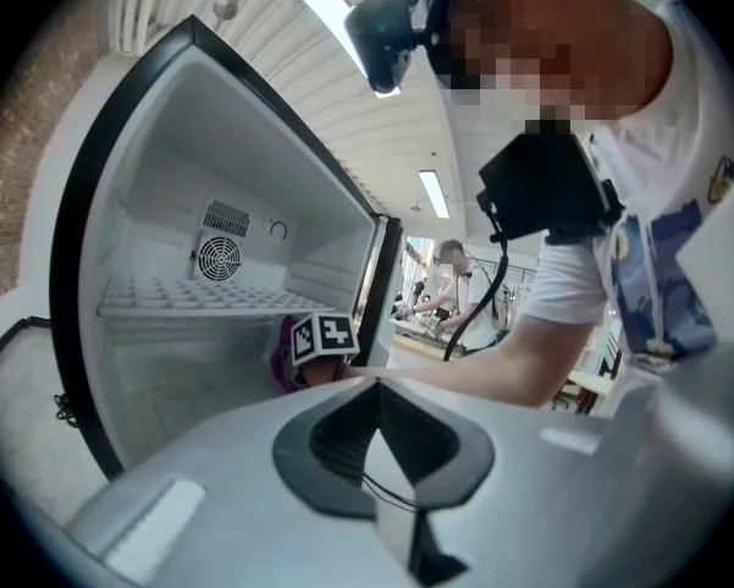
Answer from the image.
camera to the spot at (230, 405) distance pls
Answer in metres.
0.27 m

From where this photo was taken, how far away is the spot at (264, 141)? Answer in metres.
0.15 m

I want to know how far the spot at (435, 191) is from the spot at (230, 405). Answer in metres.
2.55 m

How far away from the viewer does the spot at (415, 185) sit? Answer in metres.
2.57 m

